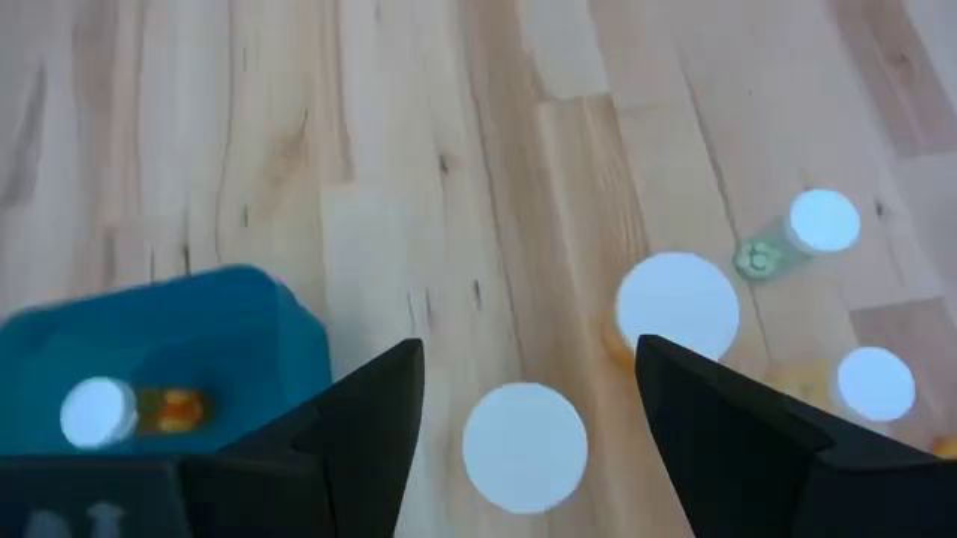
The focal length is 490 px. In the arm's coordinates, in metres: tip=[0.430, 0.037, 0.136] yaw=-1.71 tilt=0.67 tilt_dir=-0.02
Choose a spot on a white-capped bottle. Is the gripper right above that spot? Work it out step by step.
White-capped bottle: at (524, 443)
Where the gripper would land: (529, 387)
Gap right in the image ≈ -0.002 m
Gap up in the image ≈ -0.020 m
Image right, in the arm's axes = (cos(yaw), sin(yaw)) = (cos(-1.71), sin(-1.71)) = (-0.139, -0.990)
Image up, in the arm's axes = (-sin(yaw), cos(yaw)) = (0.990, -0.139)
Move = gap right × image right + gap up × image up = -0.002 × (-0.139, -0.990) + (-0.020) × (0.990, -0.139) = (-0.020, 0.005) m
Goal = tip + move = (0.430, 0.037) + (-0.020, 0.005) = (0.410, 0.042) m
Length of the move = √((-0.020)² + 0.005²) = 0.021 m
Lined up (within 0.02 m)? 0.021 ≥ 0.02, so no
